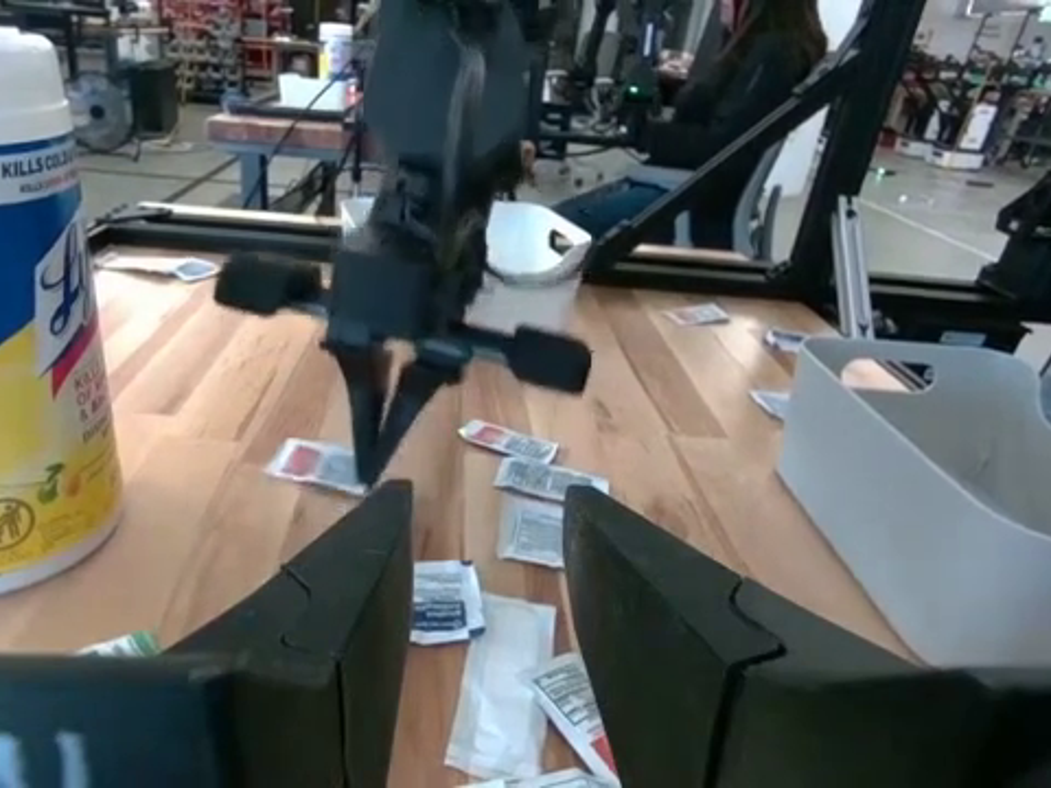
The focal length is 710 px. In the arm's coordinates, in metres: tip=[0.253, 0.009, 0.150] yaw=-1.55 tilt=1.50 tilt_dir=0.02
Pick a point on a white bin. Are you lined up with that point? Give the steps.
White bin: at (971, 513)
Going straight down, the gripper lands: below the picture
Offset right in the picture: about 0.199 m
Offset up in the picture: about 0.138 m
Picture right, in the arm's axes = (cos(yaw), sin(yaw)) = (cos(-1.55), sin(-1.55)) = (0.021, -1.000)
Picture up, in the arm's axes = (-sin(yaw), cos(yaw)) = (1.000, 0.021)
Move = offset right * picture right + offset up * picture up = 0.199 * (0.021, -1.000) + 0.138 * (1.000, 0.021) = (0.142, -0.196) m
Target = tip + move = (0.253, 0.009) + (0.142, -0.196) = (0.395, -0.187) m
Distance to move = sqrt(0.142^2 + (-0.196)^2) = 0.242 m
Lined up (within 0.02 m)? 0.242 >= 0.02, so no
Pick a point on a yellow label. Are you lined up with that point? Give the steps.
Yellow label: at (3, 473)
Going straight down, the gripper lands: below the picture
Offset right in the picture: about -0.176 m
Offset up in the picture: about 0.147 m
Picture right, in the arm's axes = (cos(yaw), sin(yaw)) = (cos(-1.55), sin(-1.55)) = (0.021, -1.000)
Picture up, in the arm's axes = (-sin(yaw), cos(yaw)) = (1.000, 0.021)
Move = offset right * picture right + offset up * picture up = -0.176 * (0.021, -1.000) + 0.147 * (1.000, 0.021) = (0.143, 0.179) m
Target = tip + move = (0.253, 0.009) + (0.143, 0.179) = (0.396, 0.188) m
Distance to move = sqrt(0.143^2 + 0.179^2) = 0.229 m
Lined up (within 0.02 m)? 0.229 >= 0.02, so no
